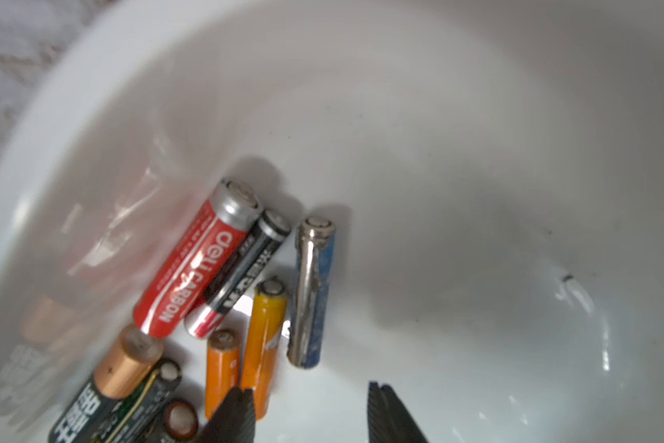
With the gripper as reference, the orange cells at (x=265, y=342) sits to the left.
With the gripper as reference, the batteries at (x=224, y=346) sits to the left.
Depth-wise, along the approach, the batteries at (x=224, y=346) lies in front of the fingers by 1.6 centimetres.
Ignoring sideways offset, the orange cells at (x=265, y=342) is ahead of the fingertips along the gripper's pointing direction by 1.7 centimetres.
